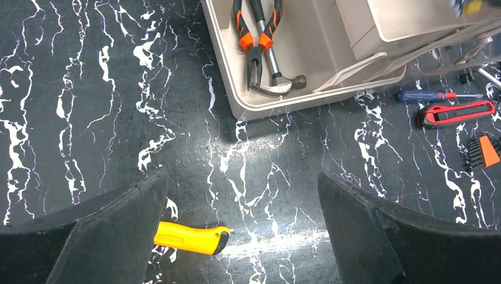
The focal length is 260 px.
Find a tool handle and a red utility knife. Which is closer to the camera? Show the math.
Tool handle: at (202, 241), depth ≈ 31.2 cm
Red utility knife: at (437, 116), depth ≈ 41.1 cm
Depths: 31.2 < 41.1
Answer: tool handle
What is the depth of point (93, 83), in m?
0.343
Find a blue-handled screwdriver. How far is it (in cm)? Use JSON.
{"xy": [415, 94], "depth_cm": 41.5}
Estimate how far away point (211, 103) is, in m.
0.367
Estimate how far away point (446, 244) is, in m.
0.055
